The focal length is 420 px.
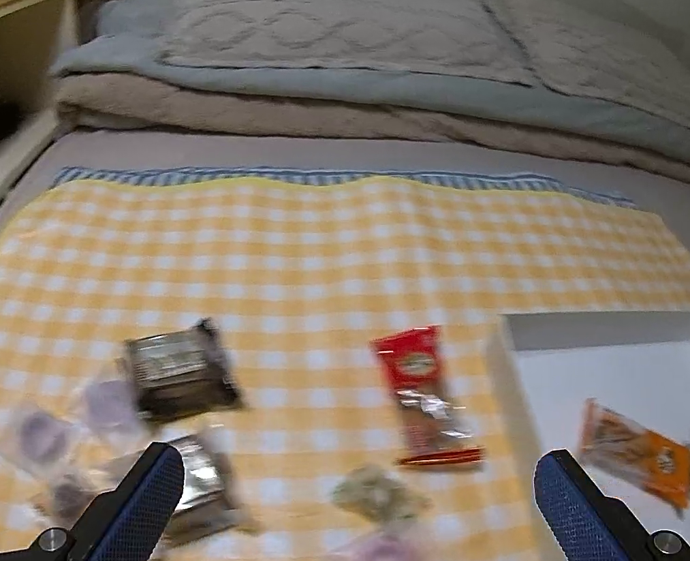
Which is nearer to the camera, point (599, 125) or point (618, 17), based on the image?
point (599, 125)

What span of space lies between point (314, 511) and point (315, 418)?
7.4 cm

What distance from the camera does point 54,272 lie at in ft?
1.248

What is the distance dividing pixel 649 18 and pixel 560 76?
70.8cm

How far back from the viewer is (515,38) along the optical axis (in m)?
0.834

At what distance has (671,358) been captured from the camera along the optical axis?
0.377 metres

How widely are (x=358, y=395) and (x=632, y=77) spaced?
99.3 centimetres

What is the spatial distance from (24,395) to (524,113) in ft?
2.785

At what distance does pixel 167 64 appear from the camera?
2.086 ft

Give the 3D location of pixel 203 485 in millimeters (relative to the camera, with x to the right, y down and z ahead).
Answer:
(-88, 123, 235)

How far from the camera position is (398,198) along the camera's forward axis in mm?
527

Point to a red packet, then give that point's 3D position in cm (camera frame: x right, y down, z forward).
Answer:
[425,398], at (6.2, 9.0, 32.2)

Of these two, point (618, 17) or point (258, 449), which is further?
point (618, 17)

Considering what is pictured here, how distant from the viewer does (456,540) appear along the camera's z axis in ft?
0.815

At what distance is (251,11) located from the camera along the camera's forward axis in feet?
2.283

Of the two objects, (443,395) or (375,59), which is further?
(375,59)

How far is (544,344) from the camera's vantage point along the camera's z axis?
1.177 ft

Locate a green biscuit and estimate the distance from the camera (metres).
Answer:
[377,494], 0.272 metres

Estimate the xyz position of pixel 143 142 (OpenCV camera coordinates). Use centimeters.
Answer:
(-33.1, -23.5, 63.9)
